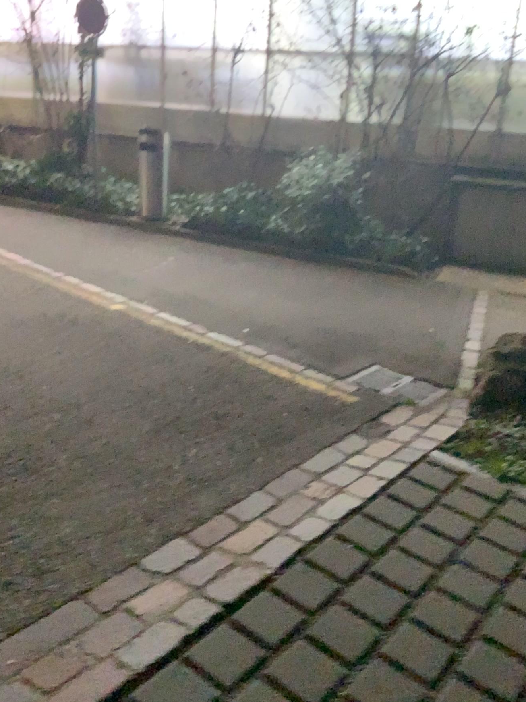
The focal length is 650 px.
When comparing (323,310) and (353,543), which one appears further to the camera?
(323,310)

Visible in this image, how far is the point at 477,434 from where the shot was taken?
11.1ft

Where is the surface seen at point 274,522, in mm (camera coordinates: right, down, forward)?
(45, 656, 2489)

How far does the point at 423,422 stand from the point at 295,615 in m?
1.71

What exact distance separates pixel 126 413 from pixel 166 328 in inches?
52.3

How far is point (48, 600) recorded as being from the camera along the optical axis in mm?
1996

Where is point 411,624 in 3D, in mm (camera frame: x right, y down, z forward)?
(456, 845, 2007)

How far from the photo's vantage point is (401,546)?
94.0 inches

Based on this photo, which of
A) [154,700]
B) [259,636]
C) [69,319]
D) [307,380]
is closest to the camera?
[154,700]

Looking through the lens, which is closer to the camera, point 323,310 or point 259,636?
point 259,636

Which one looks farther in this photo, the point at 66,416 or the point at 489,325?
the point at 489,325

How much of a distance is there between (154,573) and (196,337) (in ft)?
7.71

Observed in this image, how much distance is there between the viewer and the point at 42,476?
2644 mm

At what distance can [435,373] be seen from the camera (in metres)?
4.19

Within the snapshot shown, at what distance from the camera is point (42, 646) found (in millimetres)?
1825

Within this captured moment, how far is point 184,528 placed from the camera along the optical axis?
2.41 metres

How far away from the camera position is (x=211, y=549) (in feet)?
7.53

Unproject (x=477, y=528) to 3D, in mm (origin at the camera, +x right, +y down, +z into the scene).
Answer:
(838, 692, 2538)

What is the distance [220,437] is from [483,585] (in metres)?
1.36

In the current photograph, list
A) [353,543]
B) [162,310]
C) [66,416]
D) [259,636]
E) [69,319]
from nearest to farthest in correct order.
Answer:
1. [259,636]
2. [353,543]
3. [66,416]
4. [69,319]
5. [162,310]

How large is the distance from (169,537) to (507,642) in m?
1.17

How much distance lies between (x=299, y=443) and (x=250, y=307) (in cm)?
196

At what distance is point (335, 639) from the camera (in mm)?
1909
